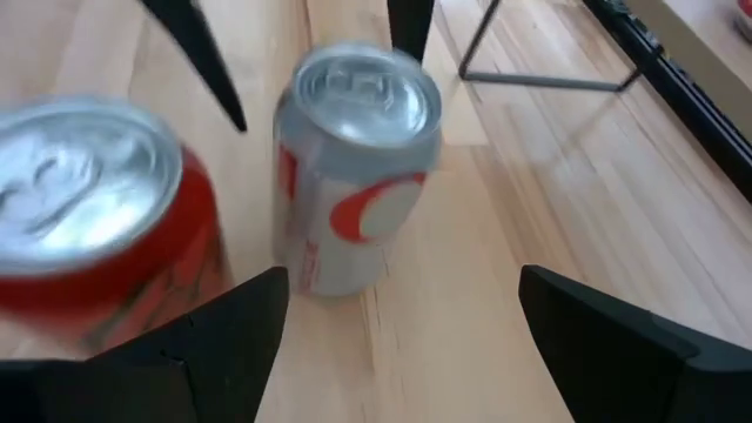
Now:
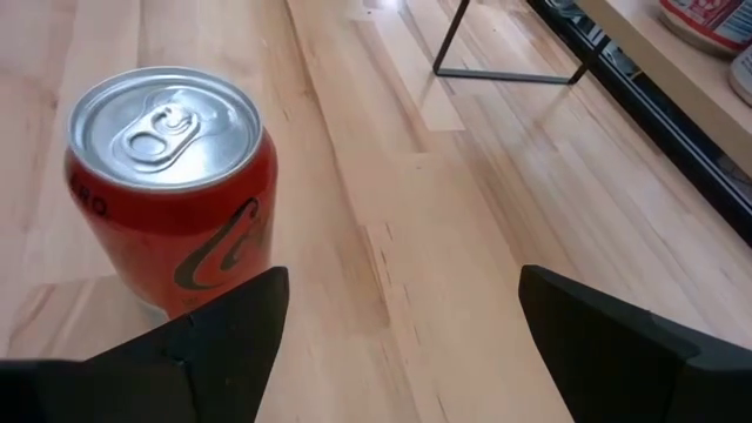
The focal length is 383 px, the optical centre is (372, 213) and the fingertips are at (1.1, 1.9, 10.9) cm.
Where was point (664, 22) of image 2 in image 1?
[740, 29]
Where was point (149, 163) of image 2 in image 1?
[33, 229]
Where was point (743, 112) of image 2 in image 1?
out of view
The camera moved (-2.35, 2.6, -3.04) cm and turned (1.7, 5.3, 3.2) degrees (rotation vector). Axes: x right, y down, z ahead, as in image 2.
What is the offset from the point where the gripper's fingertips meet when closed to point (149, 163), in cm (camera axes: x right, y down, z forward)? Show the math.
Same point in image 1: (33, 229)
Lens distortion: small
Without the rotation = (33, 229) rotated by (-1.7, -5.3, -3.2) degrees = (-35, 264)
Parallax in x = -35 - 149 = -184 px
Pixels from centre = -35 - 372 = -407 px
Depth = (focal length * move right - pixels from centre * move ahead) / parallax = (383 * (-2.35) - (-407) * (-3.04)) / (-184) = (-900.05 - 1237.28) / (-184) = -2137.33 / (-184) = 11.6 cm
Right of the camera = (x - centre x) * depth / focal length = (149 - 372) * 11.6 / 383 = -6.8 cm
Down from the camera = (y - centre y) * depth / focal length = (163 - 213) * 11.6 / 383 = -1.5 cm
Offset = (right, down, depth) - fingertips = (-6.8, -1.5, 11.6) - (1.1, 1.9, 10.9) = (-7.9, -3.4, 0.7) cm
Between the fingers? no
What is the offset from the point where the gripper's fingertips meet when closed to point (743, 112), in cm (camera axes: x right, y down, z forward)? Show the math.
Same point in image 1: out of view, so can't triangulate
Depth by eye ≈ 17.9 cm
Right of the camera ≈ 17.6 cm
Down from the camera ≈ -4.8 cm
Offset = (right, down, depth) - fingertips = (17.6, -4.8, 17.9) - (1.1, 1.9, 10.9) = (16.5, -6.7, 7.0) cm
Between the fingers? no
